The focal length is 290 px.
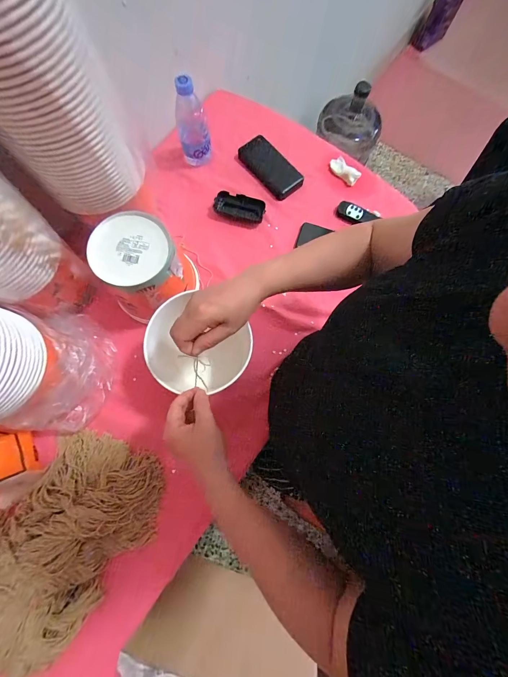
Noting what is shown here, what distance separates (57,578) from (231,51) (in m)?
1.262

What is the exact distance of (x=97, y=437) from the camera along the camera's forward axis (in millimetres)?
506

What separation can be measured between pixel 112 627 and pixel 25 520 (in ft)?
0.722

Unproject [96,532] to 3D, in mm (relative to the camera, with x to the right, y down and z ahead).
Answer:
(-240, 296, 435)

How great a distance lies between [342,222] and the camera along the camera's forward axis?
2.082 ft

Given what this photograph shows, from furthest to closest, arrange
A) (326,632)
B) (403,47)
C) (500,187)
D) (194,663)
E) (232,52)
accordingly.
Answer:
(403,47), (500,187), (232,52), (194,663), (326,632)

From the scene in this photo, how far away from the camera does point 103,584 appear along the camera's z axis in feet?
1.493

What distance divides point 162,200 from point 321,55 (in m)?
0.731

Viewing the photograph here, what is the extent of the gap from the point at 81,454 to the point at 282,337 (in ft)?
1.353

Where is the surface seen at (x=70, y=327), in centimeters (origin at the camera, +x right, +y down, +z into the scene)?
(-34.0, -2.1, 52.9)

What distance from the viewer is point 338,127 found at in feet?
3.979

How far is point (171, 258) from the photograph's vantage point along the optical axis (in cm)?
46.1

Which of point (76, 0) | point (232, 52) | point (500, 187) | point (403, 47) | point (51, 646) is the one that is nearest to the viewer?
point (51, 646)

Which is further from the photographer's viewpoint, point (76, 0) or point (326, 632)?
point (76, 0)

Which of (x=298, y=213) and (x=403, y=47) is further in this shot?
(x=403, y=47)

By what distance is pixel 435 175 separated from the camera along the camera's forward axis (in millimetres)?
1526

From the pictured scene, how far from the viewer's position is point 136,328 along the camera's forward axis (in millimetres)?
585

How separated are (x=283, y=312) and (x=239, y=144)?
1.330 feet

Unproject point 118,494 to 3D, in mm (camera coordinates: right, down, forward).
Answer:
(-215, 249, 454)

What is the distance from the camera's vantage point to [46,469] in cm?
47.7

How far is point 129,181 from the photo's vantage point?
44.2cm

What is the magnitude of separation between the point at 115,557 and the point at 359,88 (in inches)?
63.46

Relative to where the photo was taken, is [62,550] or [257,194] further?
[257,194]
